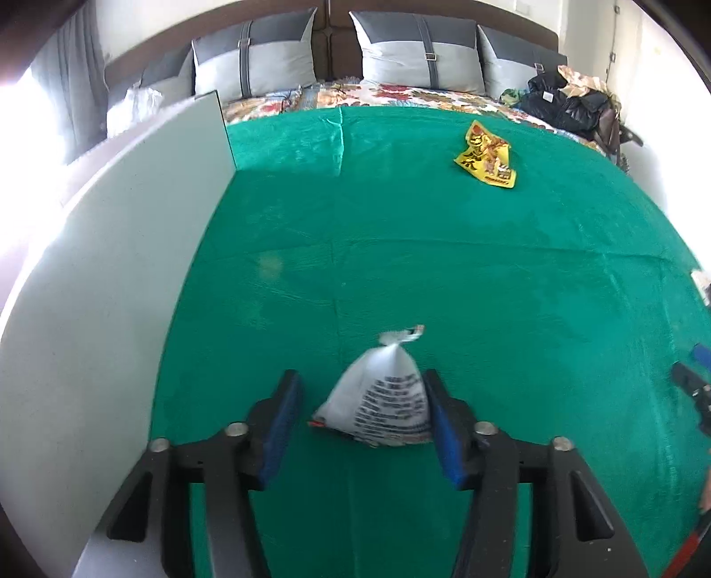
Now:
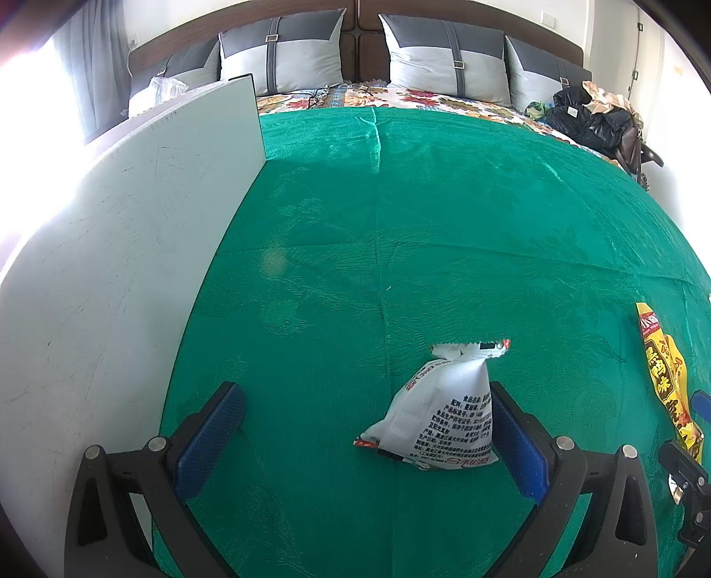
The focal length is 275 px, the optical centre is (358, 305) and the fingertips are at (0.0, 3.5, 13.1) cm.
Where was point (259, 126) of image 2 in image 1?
[227, 138]
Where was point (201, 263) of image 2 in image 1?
[178, 273]
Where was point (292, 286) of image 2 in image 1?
[257, 289]
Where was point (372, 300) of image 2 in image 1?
[327, 297]
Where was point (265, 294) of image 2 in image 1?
[235, 297]
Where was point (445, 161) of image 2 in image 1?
[405, 157]
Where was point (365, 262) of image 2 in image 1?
[322, 262]
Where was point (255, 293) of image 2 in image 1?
[226, 297]
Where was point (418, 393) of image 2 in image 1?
[352, 375]
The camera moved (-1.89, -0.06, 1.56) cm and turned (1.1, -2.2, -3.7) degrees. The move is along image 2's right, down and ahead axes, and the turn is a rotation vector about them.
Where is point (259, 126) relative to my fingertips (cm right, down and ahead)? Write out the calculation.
In image 1: (227, 138)
Lens distortion: too large to triangulate
Estimated depth ≈ 21.3 cm
Right of the camera ≈ -9.7 cm
Down from the camera ≈ -17.5 cm
Offset = (right, down, depth) - fingertips = (-9.7, -17.5, 21.3) - (0.0, 3.5, 13.1) = (-9.7, -21.0, 8.2) cm
Would closing now pinch that exact spot? no
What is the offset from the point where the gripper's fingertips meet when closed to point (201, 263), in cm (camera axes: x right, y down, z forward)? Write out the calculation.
In image 1: (178, 273)
Lens distortion: too large to triangulate
Estimated depth ≈ 14.8 cm
Right of the camera ≈ -9.7 cm
Down from the camera ≈ -2.6 cm
Offset = (right, down, depth) - fingertips = (-9.7, -2.6, 14.8) - (0.0, 3.5, 13.1) = (-9.7, -6.1, 1.7) cm
Would closing now pinch that exact spot? no
